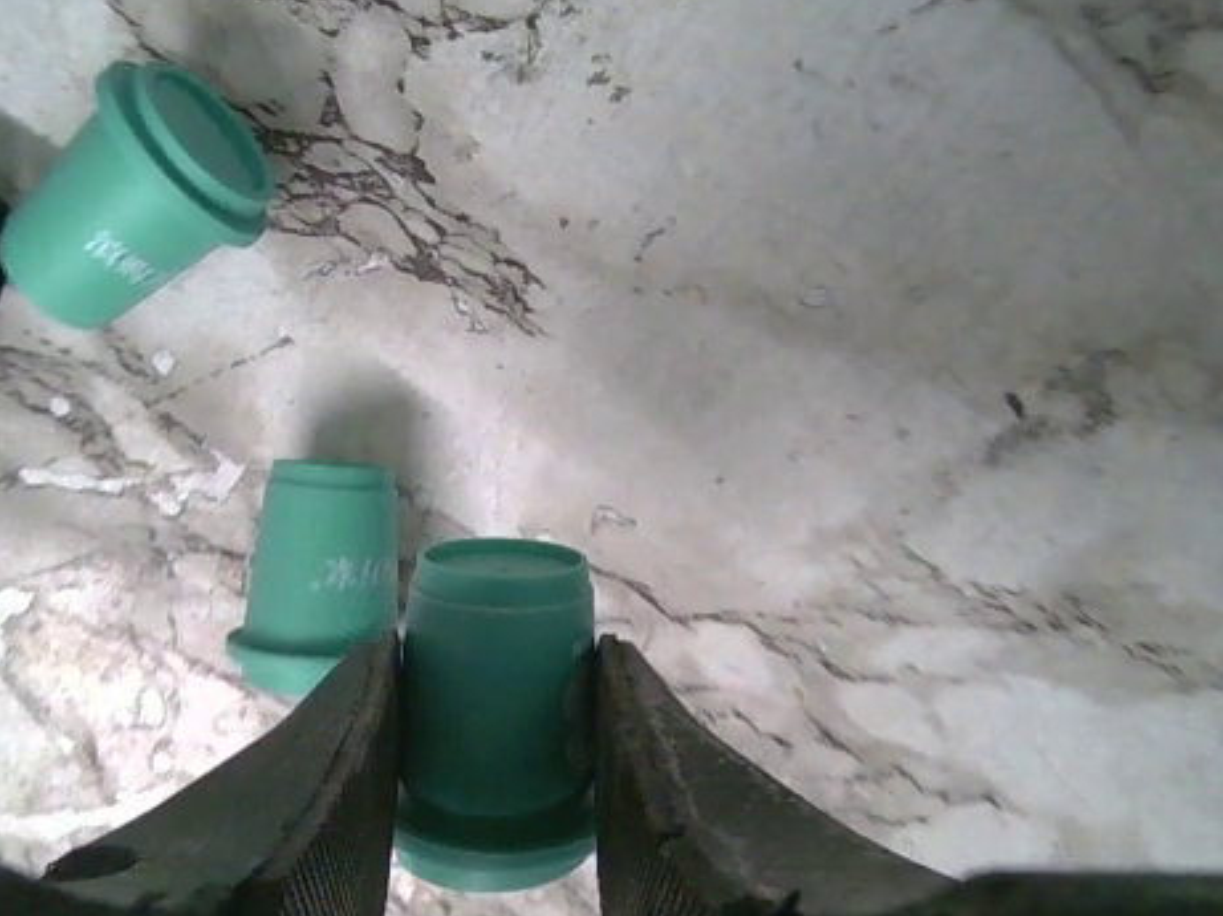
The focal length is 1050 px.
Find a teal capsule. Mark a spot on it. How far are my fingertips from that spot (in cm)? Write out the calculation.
Where the fingertips would meet: at (472, 671), depth: about 14.9 cm
Teal capsule: at (492, 755), depth: about 13.7 cm
Forward = object depth - fingertip depth = 13.7 - 14.9 = -1.2 cm
Right of the fingertips: about 0.3 cm
Down from the fingertips: about 1.0 cm
Distance = sqrt(forward^2 + right^2 + down^2) = sqrt((-1.2)^2 + 0.3^2 + 1.0^2) = 1.6 cm
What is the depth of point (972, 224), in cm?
20.3
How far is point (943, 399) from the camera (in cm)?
21.2
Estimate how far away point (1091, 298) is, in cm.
20.6
